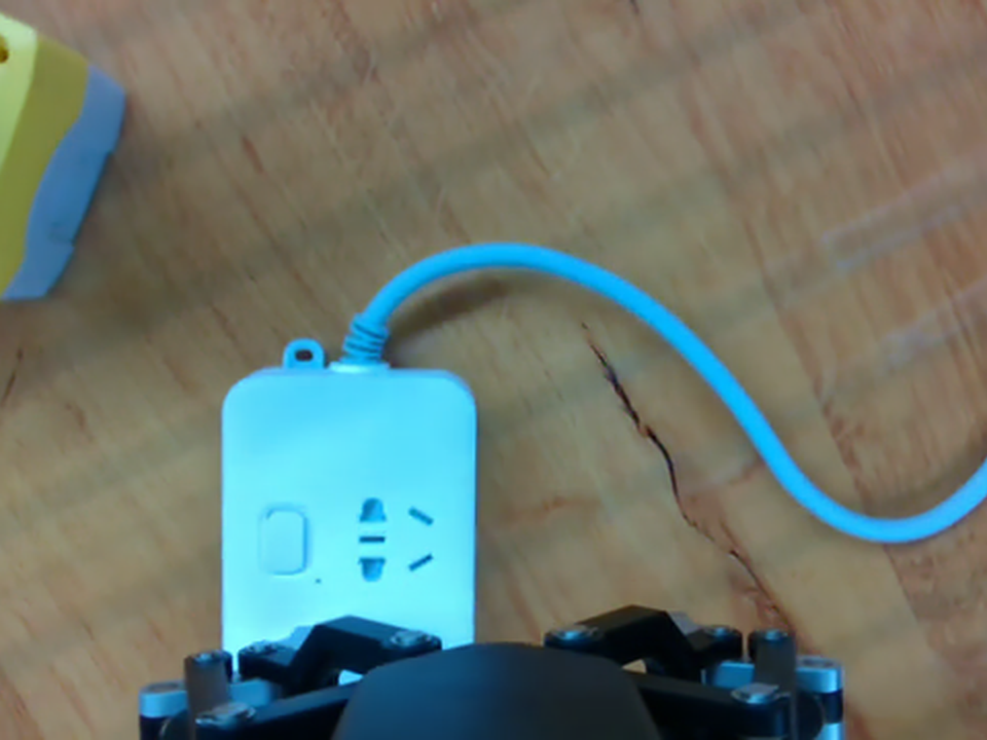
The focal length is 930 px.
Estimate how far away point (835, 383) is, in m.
0.309
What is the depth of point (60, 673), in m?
0.300
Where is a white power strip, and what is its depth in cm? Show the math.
Pixel: (348, 438)
Edges: (223, 496), (476, 496)
Size in the image = 476 − 223 = 253 px
True size ≈ 7.4 cm
Depth = focal length × true size ÷ size in the image = 930 × 7.4 ÷ 253 = 27.2 cm
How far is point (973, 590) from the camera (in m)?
0.319
